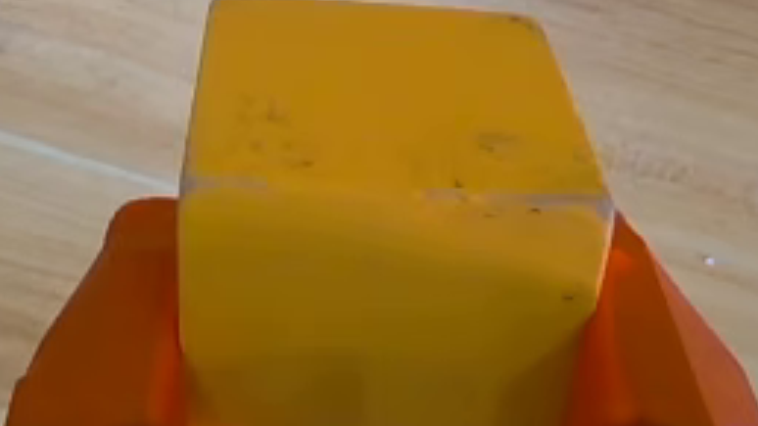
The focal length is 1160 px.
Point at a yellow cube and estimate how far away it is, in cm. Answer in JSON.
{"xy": [395, 215], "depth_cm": 11.5}
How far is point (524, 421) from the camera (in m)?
0.129
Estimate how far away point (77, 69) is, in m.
0.274
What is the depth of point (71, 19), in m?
0.268
